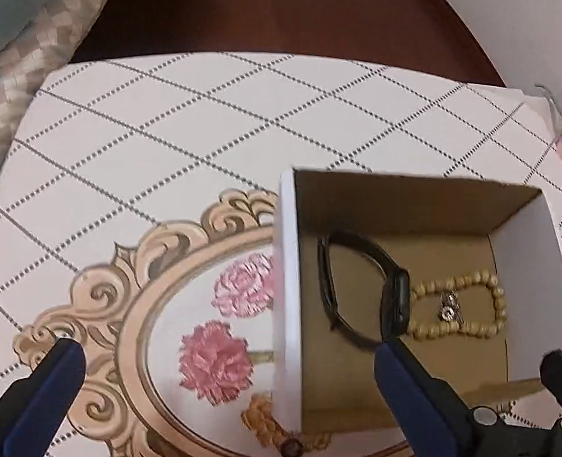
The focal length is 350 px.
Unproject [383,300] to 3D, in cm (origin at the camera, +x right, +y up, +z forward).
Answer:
(6.3, -4.3, 20.7)

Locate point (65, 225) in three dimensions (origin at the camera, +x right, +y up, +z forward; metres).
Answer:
(-0.148, 0.003, 0.212)

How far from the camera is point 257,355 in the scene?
195 millimetres

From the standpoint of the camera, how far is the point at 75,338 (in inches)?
7.20

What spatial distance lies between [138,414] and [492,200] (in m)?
0.250

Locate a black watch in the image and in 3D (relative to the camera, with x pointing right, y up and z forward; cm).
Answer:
(358,285), at (4.9, -3.5, 21.6)

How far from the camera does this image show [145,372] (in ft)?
0.596

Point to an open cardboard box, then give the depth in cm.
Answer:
(289, 285), 14.2 cm

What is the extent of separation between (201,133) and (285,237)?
142 mm

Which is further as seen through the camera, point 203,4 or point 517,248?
point 203,4

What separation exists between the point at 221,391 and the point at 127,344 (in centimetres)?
6.2

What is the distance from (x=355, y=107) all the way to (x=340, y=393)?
0.218 m

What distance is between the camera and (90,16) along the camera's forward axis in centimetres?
38.4

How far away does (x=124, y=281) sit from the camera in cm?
20.2

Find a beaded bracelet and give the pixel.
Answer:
(461,308)

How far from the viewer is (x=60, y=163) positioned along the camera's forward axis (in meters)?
0.232

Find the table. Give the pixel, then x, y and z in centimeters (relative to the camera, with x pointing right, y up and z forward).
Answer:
(168,124), at (-8.5, 8.2, 25.5)

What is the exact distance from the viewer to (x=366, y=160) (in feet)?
0.851

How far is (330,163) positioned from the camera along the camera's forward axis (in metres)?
0.254

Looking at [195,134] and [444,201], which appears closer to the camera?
[444,201]

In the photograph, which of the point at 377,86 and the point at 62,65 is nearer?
the point at 377,86
